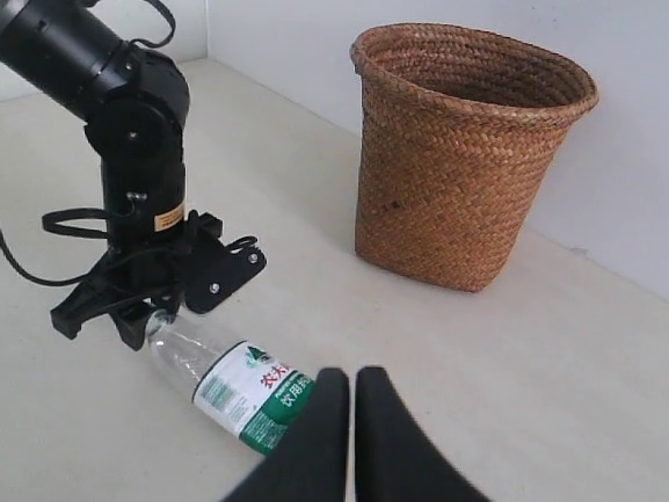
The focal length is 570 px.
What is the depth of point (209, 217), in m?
0.47
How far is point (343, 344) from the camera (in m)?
0.58
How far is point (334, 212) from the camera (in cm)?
76.8
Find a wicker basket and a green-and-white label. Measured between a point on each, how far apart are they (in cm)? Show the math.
Wicker basket: pixel (471, 109), depth ~ 50.4 cm
Green-and-white label: pixel (254, 394), depth ~ 44.8 cm
Offset in the image plane ~ 29.8 cm
Depth offset = 50.4 - 44.8 = 5.6 cm
Distance = sqrt(offset in the image plane**2 + depth offset**2) = sqrt(29.8**2 + 5.6**2) = 30.3 cm
